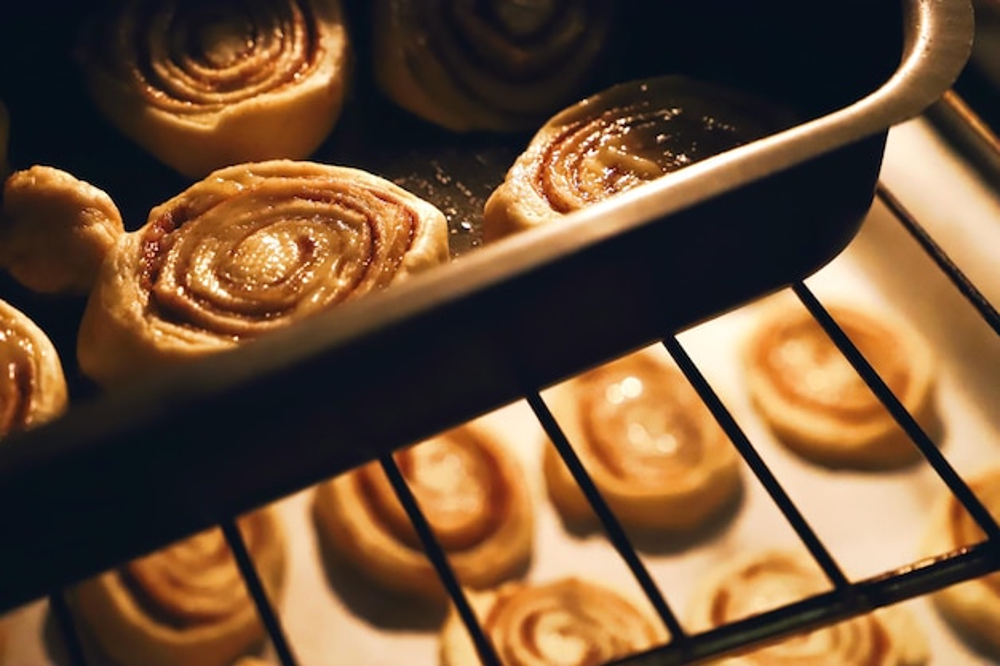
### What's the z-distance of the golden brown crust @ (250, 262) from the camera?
41.9 centimeters

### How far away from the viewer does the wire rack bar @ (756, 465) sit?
36.5 centimeters

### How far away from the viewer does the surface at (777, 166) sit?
33.7 centimeters

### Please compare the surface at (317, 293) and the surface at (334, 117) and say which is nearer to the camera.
The surface at (317, 293)

